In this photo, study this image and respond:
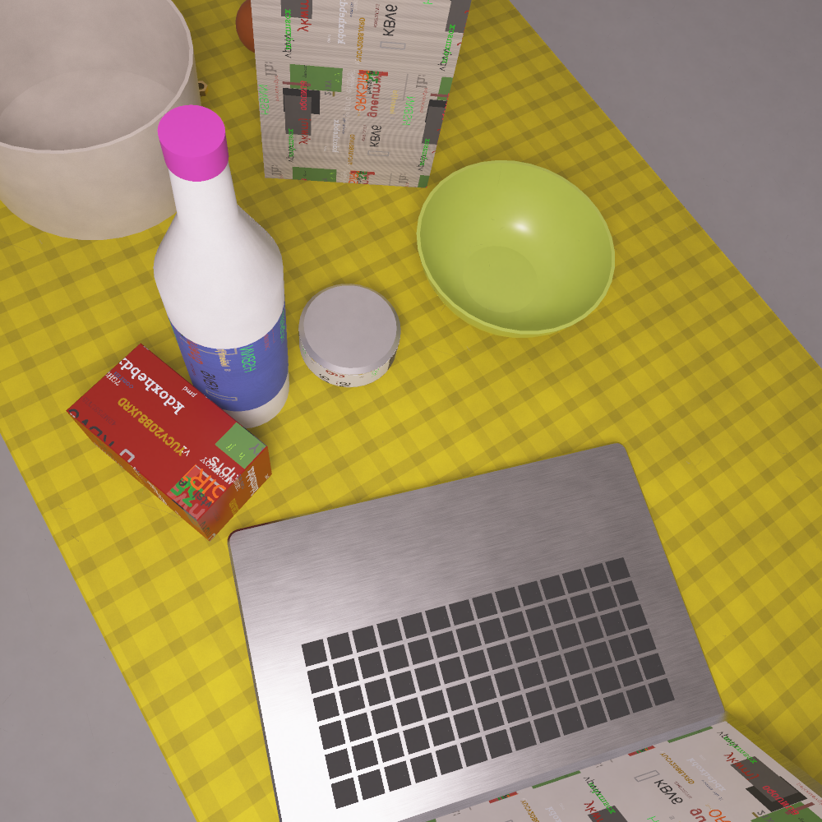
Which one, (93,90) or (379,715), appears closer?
(379,715)

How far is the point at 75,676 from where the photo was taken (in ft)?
4.040

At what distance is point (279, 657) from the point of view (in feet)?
1.741

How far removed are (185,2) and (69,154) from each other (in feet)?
1.038

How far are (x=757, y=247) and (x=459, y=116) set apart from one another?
127.5 centimetres

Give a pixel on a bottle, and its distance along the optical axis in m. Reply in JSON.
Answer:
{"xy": [220, 276], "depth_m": 0.407}

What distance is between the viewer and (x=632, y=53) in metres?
1.932

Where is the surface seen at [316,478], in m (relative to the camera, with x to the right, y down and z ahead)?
(-0.076, 0.055, 0.594)

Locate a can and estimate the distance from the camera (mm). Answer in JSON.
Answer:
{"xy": [348, 334], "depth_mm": 605}

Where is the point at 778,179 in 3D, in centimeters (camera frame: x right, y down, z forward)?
(92.3, -58.2, 184.1)

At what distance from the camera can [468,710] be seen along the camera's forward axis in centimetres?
53.5

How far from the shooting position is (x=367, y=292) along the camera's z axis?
0.622m

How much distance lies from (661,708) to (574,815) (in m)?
0.117

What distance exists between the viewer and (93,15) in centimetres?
65.2

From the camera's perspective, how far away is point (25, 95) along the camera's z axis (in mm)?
683

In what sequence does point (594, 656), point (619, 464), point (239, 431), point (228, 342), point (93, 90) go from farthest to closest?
point (93, 90) → point (619, 464) → point (594, 656) → point (239, 431) → point (228, 342)

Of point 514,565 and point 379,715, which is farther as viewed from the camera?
point 514,565

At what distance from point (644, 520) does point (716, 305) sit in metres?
0.241

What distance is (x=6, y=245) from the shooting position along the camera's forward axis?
631 millimetres
